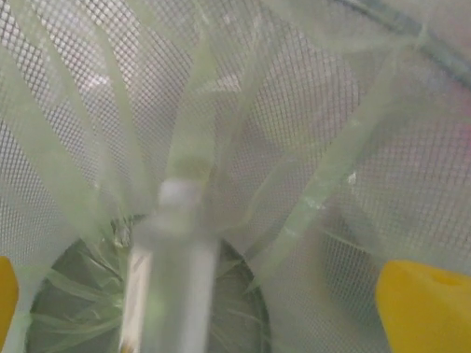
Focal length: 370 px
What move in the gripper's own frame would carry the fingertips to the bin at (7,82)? left by 8.7 centimeters, then up by 2.4 centimeters, then forward by 9.3 centimeters
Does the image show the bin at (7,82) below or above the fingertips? above
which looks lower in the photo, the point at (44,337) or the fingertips the point at (44,337)
